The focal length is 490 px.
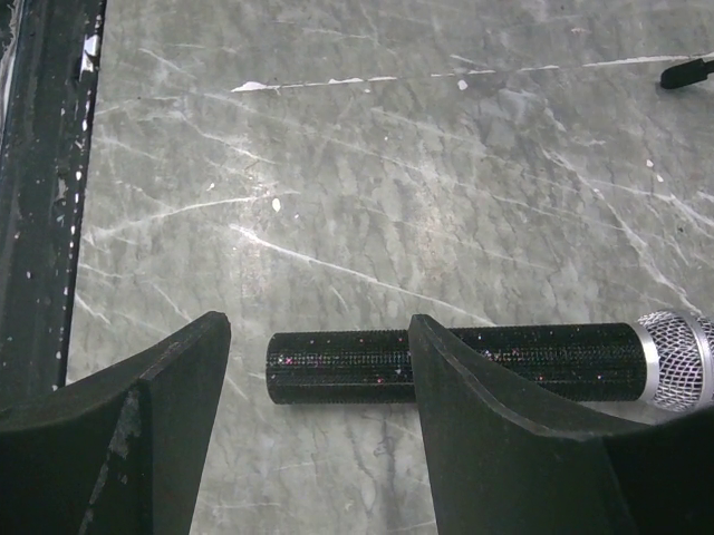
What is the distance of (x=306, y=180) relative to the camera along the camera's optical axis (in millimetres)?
309

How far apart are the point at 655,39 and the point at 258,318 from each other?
30.5cm

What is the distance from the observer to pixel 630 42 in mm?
312

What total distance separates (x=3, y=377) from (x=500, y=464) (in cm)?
33.4

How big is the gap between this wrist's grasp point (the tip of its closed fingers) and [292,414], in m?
0.150

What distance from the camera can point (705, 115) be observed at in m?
0.299

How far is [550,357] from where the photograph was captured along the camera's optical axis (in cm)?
23.9

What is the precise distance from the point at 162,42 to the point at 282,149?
0.416 feet

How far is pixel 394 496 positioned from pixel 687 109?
28.8 centimetres

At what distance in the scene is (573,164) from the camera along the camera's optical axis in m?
0.299

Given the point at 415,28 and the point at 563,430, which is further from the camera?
the point at 415,28

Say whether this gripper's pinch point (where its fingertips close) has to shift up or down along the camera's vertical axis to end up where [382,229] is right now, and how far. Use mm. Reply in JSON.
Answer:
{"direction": "up", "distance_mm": 42}

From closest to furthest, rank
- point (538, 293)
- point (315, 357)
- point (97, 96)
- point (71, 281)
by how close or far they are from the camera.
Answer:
point (315, 357) < point (538, 293) < point (71, 281) < point (97, 96)

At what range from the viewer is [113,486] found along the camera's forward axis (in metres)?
0.075

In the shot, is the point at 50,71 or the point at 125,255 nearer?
the point at 125,255

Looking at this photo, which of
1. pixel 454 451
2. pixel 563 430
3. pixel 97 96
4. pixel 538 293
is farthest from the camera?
pixel 97 96

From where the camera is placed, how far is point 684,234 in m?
0.286

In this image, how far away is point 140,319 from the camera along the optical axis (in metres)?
0.298

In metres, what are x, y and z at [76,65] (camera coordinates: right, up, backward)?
(-0.204, 0.147, -0.339)

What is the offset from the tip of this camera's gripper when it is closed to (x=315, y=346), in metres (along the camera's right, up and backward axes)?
(-0.009, -0.023, -0.106)

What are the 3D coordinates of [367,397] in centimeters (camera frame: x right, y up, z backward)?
(0.5, -6.7, -25.2)

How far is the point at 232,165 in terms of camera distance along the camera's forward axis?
0.315 meters

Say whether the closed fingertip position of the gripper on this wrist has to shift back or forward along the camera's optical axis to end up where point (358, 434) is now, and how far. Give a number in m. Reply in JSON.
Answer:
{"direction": "forward", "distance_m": 0.127}

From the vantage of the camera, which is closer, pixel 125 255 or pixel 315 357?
pixel 315 357

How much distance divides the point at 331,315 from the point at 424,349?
0.547 feet

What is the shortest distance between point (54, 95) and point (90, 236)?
114mm

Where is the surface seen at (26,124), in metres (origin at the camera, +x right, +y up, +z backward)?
(-0.236, 0.102, -0.331)
